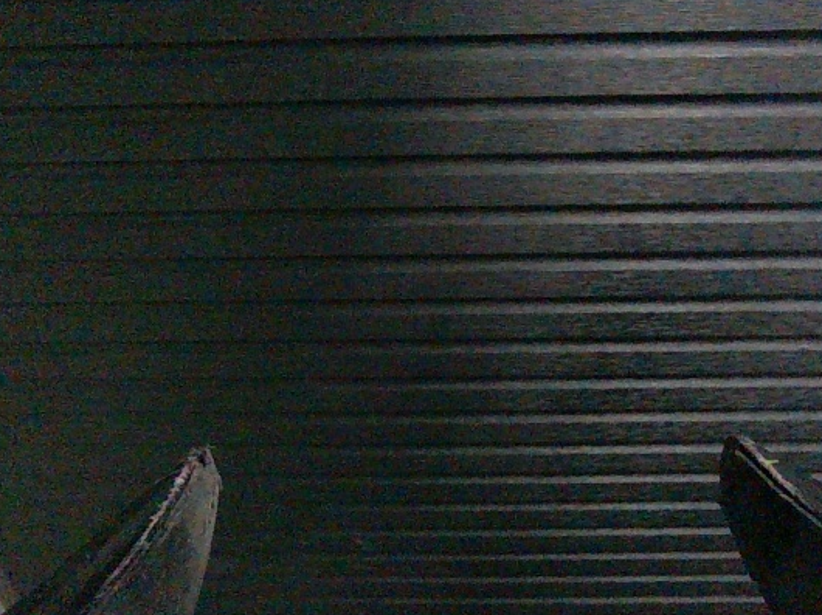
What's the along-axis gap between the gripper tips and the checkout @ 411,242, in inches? Estimated 7.1 in.
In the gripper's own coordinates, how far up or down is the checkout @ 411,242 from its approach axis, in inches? You'd move 1.7 in down.
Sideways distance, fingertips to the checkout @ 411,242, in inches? From here, 0.2 in left.
